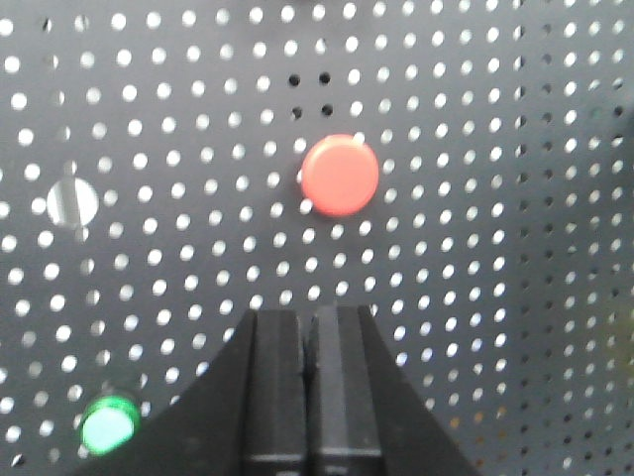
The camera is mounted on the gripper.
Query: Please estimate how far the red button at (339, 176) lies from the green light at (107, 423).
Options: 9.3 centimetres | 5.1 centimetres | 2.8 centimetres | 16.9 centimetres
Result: 16.9 centimetres
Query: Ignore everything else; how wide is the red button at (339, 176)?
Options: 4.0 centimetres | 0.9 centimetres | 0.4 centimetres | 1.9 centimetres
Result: 4.0 centimetres
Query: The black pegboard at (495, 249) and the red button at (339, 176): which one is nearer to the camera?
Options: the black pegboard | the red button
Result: the red button
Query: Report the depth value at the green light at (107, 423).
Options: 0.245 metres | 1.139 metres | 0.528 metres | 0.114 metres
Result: 0.245 metres
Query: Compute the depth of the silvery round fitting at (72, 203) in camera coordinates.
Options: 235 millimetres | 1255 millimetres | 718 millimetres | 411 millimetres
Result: 235 millimetres
